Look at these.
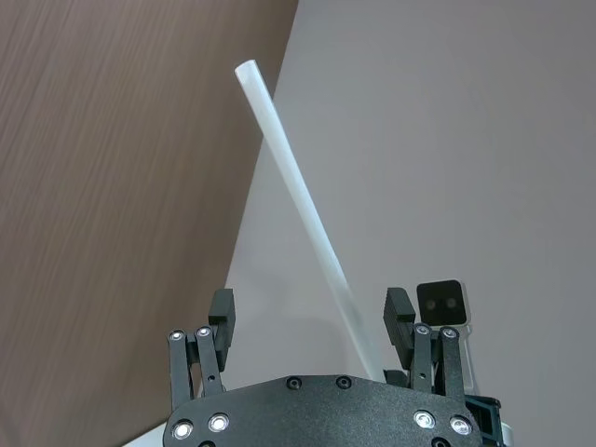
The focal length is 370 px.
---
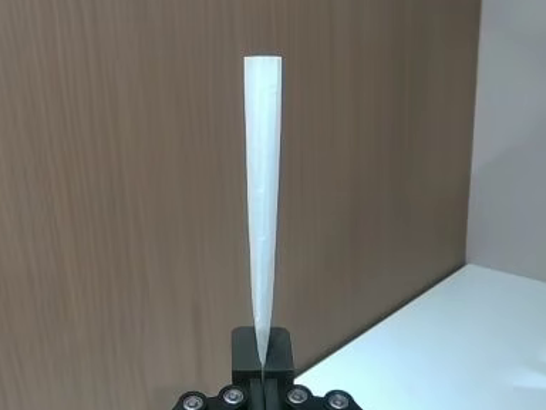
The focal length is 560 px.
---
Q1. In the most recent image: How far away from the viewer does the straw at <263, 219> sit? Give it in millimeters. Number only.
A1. 154

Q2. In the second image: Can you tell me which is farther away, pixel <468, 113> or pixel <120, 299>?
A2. pixel <468, 113>

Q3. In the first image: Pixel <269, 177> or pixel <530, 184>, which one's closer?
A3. pixel <530, 184>

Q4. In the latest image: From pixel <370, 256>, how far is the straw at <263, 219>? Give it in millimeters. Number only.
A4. 522

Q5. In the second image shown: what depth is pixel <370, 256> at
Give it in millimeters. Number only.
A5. 660

